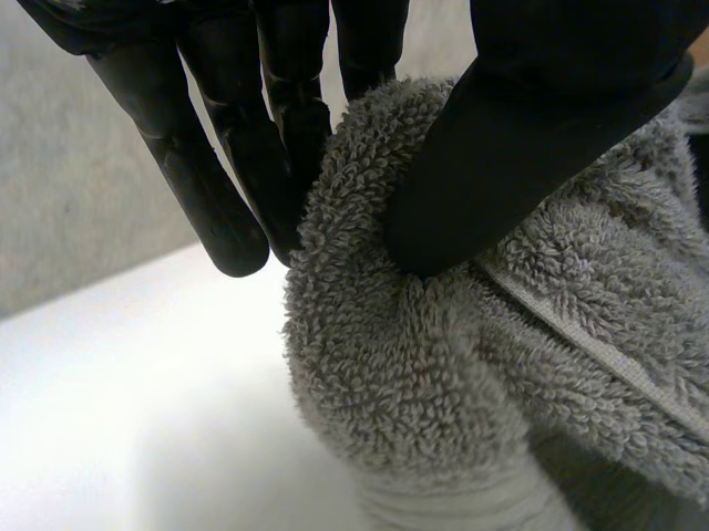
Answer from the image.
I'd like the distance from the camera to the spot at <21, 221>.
50.9 centimetres from the camera.
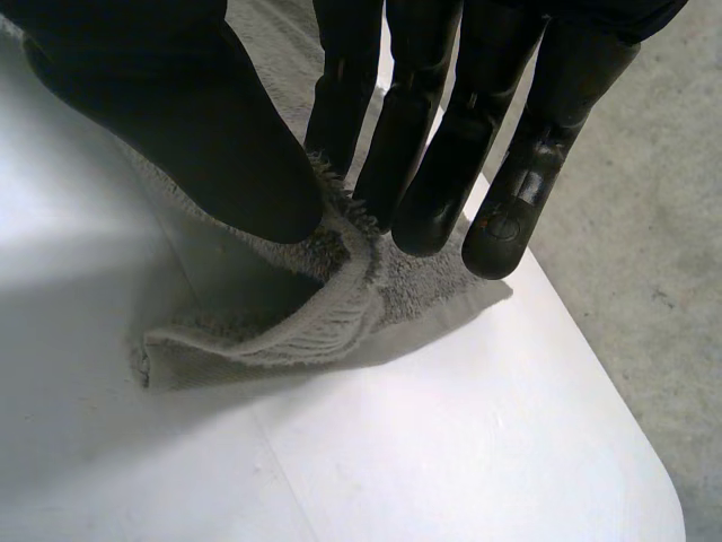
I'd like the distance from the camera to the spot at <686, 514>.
57.9 centimetres from the camera.
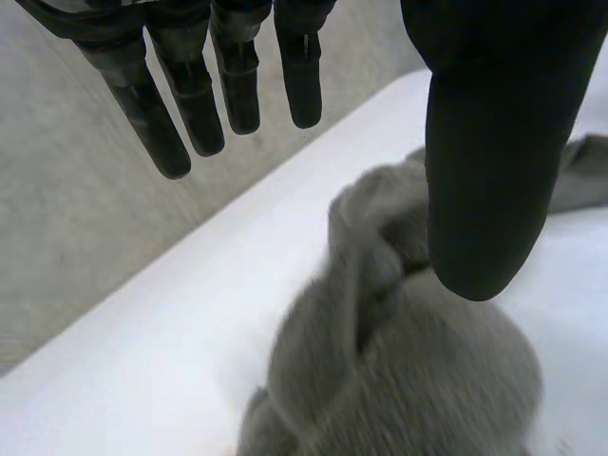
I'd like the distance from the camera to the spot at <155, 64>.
65.2 centimetres from the camera.
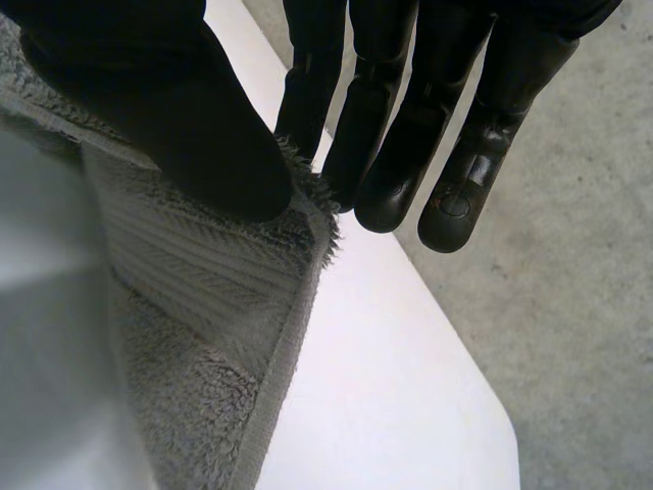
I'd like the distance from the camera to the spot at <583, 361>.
58.3 centimetres from the camera.
